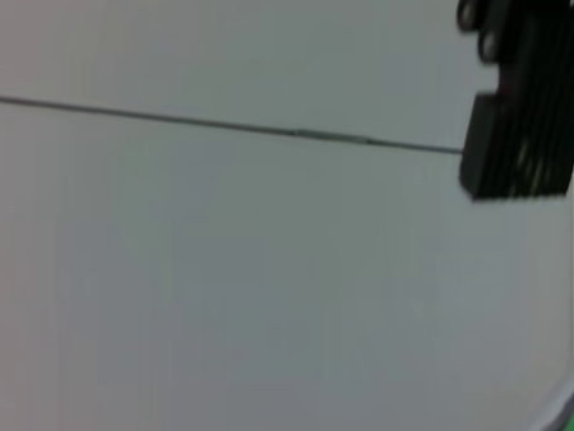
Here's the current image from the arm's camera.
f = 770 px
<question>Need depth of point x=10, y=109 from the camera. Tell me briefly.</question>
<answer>About 404 millimeters from the camera.</answer>
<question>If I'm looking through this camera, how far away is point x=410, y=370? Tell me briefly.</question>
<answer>404 millimeters or so.</answer>
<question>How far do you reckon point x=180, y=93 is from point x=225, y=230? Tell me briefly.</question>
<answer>It comes to 77 millimeters.</answer>
